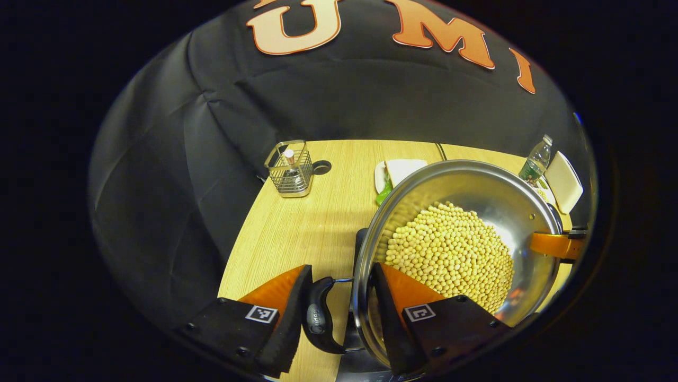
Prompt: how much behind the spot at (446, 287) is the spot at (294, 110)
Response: 14.5 in

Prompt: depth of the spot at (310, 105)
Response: 18.6 in

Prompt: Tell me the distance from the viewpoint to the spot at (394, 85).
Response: 14.7 in

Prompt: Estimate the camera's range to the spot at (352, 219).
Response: 11.7 in

